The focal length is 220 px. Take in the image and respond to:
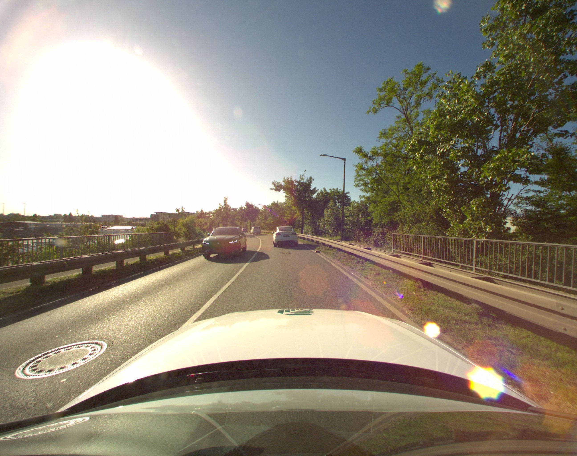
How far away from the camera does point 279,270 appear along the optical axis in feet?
24.7

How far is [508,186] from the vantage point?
5.90 metres

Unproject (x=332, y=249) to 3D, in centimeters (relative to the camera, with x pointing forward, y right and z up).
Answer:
(1288, 239, -132)

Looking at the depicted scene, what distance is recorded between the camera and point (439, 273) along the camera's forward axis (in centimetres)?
369

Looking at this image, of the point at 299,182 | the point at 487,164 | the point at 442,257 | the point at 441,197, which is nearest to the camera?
the point at 487,164

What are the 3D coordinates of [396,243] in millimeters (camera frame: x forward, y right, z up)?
(13435, 6471, -1012)

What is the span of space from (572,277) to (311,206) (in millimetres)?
22375

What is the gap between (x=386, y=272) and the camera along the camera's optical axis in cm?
607

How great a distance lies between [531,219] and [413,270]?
501 inches

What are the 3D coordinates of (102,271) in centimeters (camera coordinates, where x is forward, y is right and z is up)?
(656, -578, -136)

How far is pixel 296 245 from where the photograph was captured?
16609 millimetres

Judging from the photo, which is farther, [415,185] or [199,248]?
[199,248]

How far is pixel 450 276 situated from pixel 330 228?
97.8 feet

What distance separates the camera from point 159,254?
39.2ft

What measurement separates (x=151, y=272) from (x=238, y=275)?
10.8 ft

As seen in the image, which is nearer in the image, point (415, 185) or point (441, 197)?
point (441, 197)

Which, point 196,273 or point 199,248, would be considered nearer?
point 196,273

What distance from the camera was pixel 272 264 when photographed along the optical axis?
9.03 metres

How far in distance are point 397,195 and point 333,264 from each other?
8980 millimetres

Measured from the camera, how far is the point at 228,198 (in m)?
59.2

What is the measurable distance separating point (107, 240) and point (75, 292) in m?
6.61

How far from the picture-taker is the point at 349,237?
22.2 m

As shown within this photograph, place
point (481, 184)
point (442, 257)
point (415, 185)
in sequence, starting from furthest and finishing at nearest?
point (415, 185), point (442, 257), point (481, 184)
